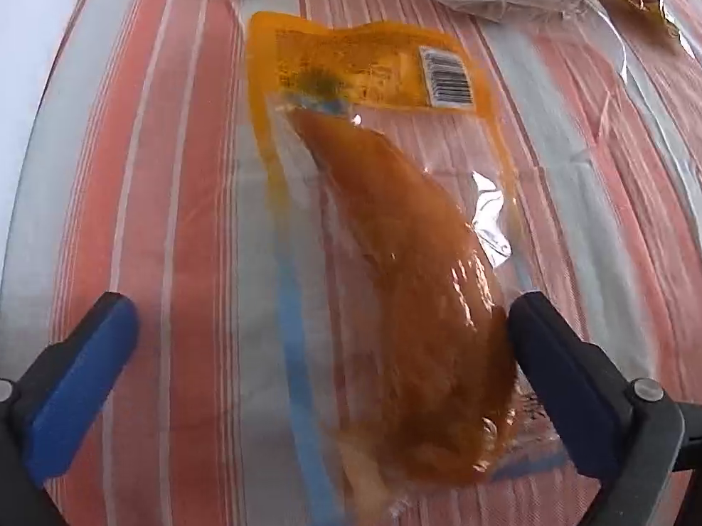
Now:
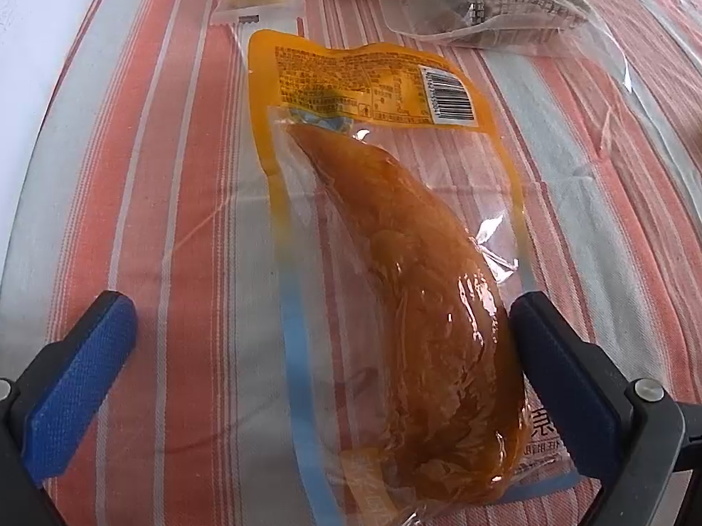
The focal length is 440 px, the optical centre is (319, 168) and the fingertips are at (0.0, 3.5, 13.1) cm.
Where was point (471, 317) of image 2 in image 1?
[464, 303]
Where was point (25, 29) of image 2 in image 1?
[26, 0]
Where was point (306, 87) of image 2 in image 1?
[304, 71]
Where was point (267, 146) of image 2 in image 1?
[265, 130]
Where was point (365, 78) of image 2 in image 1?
[365, 59]
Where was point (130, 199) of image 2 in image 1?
[132, 175]
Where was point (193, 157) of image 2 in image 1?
[194, 133]
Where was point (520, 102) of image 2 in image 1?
[520, 84]
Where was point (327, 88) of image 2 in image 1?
[326, 71]
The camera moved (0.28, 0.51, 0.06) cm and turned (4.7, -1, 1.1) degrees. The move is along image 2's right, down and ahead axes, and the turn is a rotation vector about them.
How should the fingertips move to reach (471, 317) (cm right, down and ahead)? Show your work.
Match in image 1: (464, 303)
Lens distortion: large, but it mostly cancels out here
With the camera's turn undone = (464, 303) rotated by (-4.7, 1, -1.1) degrees = (480, 342)
Disparity in y = 342 - 317 = 25 px
Pixels from centre = 342 - 168 = 174 px
Depth = (focal length × move down - pixels from centre × move ahead) / disparity = (440 × 0.51 - 174 × 0.06) / 25 = (224.4 - 10.44) / 25 = 213.96 / 25 = 8.6 cm
Right of the camera ≈ 3.2 cm
Down from the camera ≈ 3.2 cm
From the fingertips = (right, down, depth) - fingertips = (3.2, 3.2, 8.6) - (0.0, 3.5, 13.1) = (3.2, -0.3, -4.5) cm
Is that point where the fingertips would close? maybe
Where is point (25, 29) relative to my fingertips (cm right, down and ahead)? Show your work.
Match in image 1: (26, 0)
Lens distortion: too large to triangulate
Depth ≈ 13.7 cm
Right of the camera ≈ -11.5 cm
Down from the camera ≈ -5.4 cm
From the fingertips = (right, down, depth) - fingertips = (-11.5, -5.4, 13.7) - (0.0, 3.5, 13.1) = (-11.5, -8.9, 0.6) cm
Is that point where the fingertips would close? no
